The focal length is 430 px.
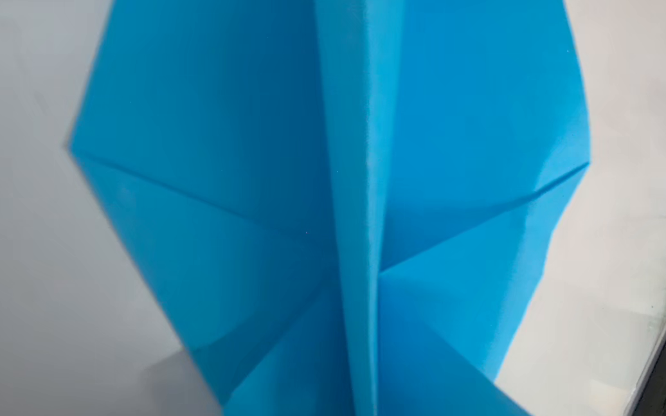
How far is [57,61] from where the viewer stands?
0.228 feet

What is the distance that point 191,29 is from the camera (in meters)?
0.07

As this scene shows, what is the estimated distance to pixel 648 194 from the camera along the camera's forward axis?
23.3cm

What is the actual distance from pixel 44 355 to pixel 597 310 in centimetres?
21.8

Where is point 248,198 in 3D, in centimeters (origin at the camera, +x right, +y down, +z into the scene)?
(-1.5, -0.1, 8.3)

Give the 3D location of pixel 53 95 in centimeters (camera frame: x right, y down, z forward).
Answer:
(-3.9, -1.4, 6.9)

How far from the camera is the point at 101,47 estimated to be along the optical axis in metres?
0.07

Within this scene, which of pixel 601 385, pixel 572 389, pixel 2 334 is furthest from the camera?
pixel 601 385

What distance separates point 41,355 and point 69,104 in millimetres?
35

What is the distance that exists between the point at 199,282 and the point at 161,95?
0.099ft

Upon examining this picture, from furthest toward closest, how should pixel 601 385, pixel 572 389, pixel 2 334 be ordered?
pixel 601 385
pixel 572 389
pixel 2 334

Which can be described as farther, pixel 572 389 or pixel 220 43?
pixel 572 389

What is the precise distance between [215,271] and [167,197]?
1.5 cm

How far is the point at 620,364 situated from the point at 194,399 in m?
0.24

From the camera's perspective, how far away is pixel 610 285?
0.20 meters

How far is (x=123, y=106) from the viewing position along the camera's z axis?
0.238ft

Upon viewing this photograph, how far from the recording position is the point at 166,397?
8.2 centimetres

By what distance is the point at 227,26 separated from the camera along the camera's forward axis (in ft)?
0.25

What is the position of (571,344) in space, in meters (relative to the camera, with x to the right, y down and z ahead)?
(0.111, 0.059, 0.181)

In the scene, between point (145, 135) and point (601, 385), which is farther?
point (601, 385)

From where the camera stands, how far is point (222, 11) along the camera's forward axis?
75 mm

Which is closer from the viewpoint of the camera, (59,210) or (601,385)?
(59,210)

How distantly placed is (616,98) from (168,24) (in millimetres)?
199
